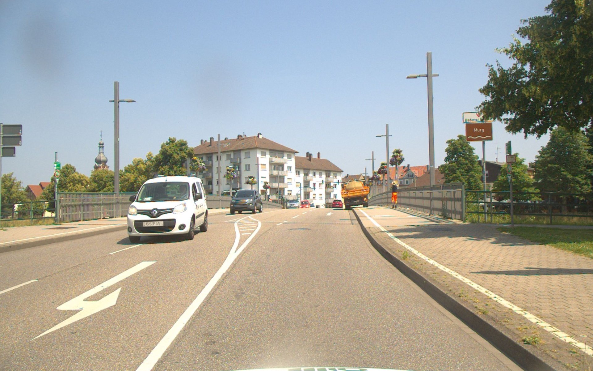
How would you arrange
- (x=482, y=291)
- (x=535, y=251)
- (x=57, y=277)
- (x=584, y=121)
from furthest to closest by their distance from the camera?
1. (x=584, y=121)
2. (x=535, y=251)
3. (x=57, y=277)
4. (x=482, y=291)

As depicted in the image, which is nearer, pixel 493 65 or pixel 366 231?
pixel 493 65

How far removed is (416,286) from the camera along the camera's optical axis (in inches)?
290

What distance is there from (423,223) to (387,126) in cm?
2937

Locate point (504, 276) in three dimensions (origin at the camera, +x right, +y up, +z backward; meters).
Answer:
(2.96, -1.31, -7.26)

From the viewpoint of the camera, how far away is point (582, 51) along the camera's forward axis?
1160cm

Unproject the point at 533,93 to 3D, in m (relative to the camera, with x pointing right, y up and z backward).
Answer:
(5.55, 2.03, -11.93)

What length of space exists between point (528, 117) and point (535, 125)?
0.39 m

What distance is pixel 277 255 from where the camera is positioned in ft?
34.3

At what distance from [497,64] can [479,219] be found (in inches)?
219

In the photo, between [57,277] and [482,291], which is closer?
[482,291]

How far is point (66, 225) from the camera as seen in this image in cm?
2068

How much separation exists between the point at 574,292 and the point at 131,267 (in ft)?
23.3

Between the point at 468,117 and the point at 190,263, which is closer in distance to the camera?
the point at 190,263

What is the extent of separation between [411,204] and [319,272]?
21878mm

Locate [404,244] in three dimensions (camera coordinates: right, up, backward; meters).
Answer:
(2.35, -1.35, -11.37)

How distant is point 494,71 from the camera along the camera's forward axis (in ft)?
44.4

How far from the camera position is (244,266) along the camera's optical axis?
921 cm

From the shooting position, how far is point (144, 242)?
44.7 feet

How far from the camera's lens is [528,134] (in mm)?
13285

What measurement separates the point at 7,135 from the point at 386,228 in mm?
13648

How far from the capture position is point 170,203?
14163 millimetres

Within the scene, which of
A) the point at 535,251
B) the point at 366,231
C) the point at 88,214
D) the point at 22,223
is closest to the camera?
the point at 535,251
